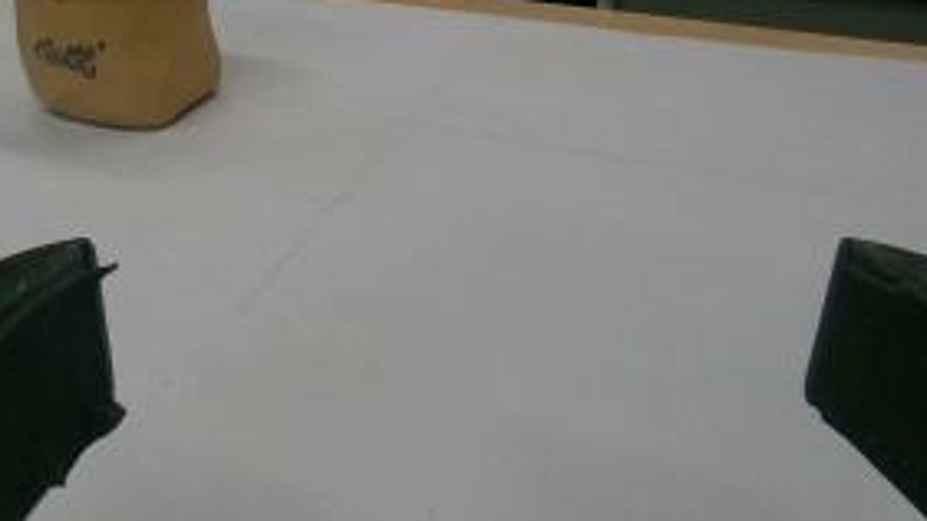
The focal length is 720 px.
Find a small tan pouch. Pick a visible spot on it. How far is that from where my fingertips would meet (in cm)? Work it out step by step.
Where the fingertips would meet: at (454, 285), depth ~ 11.2 cm
Small tan pouch: at (113, 34), depth ~ 28.4 cm
Ahead = object depth - fingertip depth = 28.4 - 11.2 = 17.2 cm
Right of the fingertips ~ -12.2 cm
Down from the fingertips ~ -9.0 cm
Total distance = sqrt(ahead**2 + right**2 + down**2) = sqrt(17.2**2 + (-12.2)**2 + (-9.0)**2) = 22.9 cm
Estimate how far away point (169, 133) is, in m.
0.305
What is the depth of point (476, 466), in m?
0.167
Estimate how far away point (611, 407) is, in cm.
18.1
